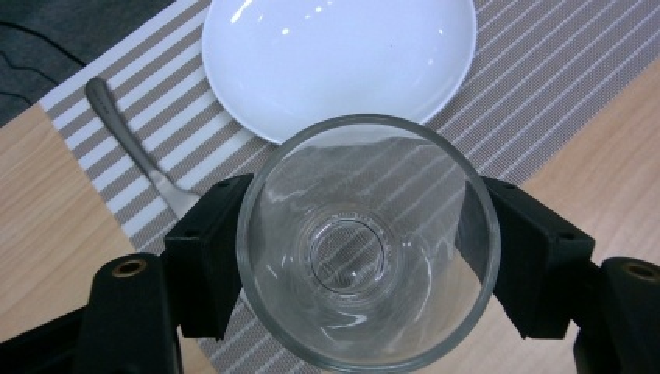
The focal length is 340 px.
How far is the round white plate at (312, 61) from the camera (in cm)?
24.5
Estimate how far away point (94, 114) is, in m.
0.269
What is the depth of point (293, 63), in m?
0.259
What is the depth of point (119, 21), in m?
1.226
